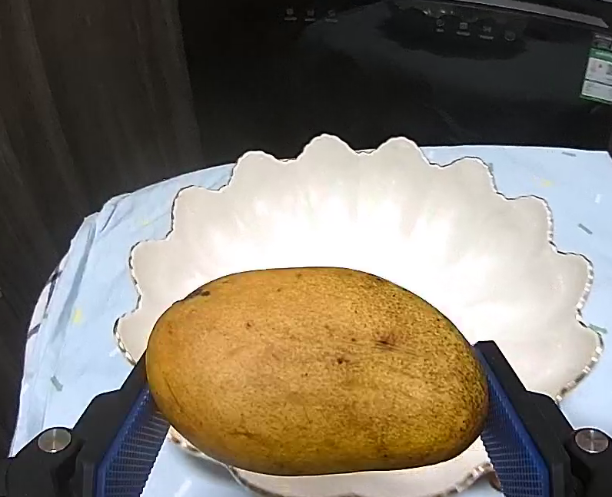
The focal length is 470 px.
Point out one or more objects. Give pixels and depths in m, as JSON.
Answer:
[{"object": "white bowl", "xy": [527, 239], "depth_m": 0.302}]

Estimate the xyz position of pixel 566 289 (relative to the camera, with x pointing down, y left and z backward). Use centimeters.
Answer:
(2.7, -16.1, -26.1)

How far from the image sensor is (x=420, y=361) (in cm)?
9.2

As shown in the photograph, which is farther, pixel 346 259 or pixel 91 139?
pixel 91 139

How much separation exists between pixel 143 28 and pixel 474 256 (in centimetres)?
54.1

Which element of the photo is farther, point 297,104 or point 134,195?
point 297,104

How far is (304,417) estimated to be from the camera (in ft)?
0.280

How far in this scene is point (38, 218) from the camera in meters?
0.501

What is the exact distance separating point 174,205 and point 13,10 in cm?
31.5

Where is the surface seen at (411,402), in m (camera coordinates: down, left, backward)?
(0.030, -0.021, -0.088)

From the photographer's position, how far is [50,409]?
0.265 meters

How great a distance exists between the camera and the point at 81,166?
55.2 cm

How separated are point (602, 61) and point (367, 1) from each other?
28.5 centimetres

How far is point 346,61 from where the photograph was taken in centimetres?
55.8

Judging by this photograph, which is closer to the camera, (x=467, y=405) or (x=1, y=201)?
(x=467, y=405)

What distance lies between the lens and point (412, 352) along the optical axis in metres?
0.093

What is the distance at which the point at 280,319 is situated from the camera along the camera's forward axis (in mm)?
93

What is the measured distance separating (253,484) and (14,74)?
470mm
